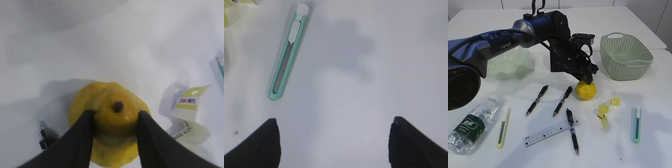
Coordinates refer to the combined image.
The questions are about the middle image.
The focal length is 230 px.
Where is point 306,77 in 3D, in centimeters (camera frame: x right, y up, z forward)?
(-3.8, 0.9, 29.2)

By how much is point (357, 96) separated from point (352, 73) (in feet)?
0.10

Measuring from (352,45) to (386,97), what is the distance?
8.0 centimetres

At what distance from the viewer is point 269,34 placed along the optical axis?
0.29 m

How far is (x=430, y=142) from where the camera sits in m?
0.09

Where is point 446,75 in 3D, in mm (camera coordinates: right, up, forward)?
(138, 11, 286)

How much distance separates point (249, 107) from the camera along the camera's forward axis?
11.71 inches

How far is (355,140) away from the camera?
29.6 centimetres

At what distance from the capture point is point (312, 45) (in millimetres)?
290

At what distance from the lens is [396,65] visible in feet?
0.94

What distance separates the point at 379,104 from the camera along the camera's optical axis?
0.957 feet

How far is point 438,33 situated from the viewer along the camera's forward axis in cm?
28.3

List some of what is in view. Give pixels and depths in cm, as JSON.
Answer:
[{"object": "teal knife", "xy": [287, 55], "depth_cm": 28.3}]

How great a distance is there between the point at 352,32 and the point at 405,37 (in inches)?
2.60

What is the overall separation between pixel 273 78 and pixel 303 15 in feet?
0.29
